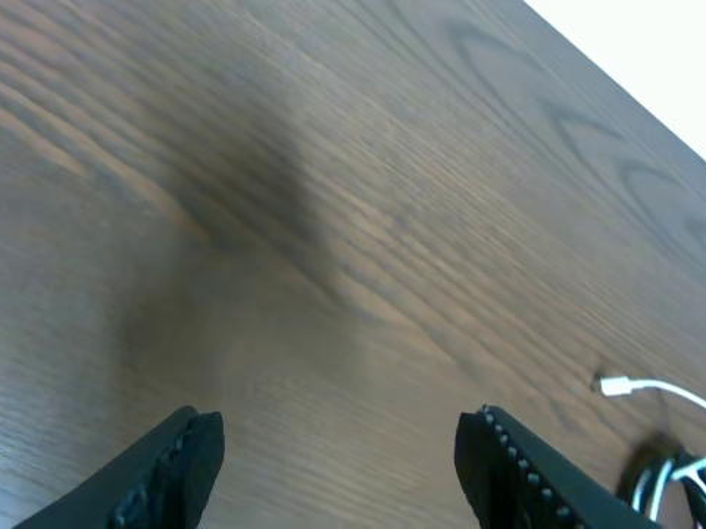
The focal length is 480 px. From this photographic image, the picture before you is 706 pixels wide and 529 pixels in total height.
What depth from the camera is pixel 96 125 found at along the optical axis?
221 millimetres

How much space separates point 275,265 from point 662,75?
422 mm

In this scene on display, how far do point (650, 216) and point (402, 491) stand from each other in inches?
13.46

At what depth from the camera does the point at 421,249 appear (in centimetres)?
29.6

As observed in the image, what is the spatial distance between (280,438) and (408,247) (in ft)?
0.43

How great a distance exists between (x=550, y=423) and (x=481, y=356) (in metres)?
0.07

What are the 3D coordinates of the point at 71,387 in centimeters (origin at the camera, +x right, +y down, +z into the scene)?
(-11.5, 5.0, 19.0)

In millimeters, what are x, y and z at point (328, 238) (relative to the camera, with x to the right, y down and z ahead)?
(-14, -14, 267)

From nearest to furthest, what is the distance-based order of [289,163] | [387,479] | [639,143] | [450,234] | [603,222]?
[387,479]
[289,163]
[450,234]
[603,222]
[639,143]

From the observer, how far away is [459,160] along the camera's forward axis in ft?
1.08

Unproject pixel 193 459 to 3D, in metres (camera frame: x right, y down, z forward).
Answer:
(-0.030, 0.036, 0.088)

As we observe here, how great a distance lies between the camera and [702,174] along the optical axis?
1.641 ft

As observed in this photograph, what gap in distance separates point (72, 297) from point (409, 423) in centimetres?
17.8

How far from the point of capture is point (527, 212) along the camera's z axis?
351 mm

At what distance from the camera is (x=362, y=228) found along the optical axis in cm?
27.9

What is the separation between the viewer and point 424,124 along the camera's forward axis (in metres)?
0.33

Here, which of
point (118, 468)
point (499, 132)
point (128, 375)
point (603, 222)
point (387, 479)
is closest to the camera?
point (118, 468)

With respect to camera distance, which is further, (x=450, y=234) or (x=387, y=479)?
(x=450, y=234)

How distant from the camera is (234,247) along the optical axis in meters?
0.24

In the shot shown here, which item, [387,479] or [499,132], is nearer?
[387,479]

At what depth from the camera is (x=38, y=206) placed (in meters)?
0.20

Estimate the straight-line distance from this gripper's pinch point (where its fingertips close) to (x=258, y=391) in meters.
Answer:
0.14

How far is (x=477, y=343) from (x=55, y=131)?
0.832ft

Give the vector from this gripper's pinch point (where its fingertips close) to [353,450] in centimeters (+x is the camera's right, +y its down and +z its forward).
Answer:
(0.3, 6.0, 14.6)

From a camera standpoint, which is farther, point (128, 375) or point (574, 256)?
point (574, 256)

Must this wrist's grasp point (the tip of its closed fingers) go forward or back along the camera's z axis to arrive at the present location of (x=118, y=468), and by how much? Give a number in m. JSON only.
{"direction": "back", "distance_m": 0.029}

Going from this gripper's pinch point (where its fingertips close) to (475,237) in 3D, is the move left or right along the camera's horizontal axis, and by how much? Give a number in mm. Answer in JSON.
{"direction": "right", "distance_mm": 85}
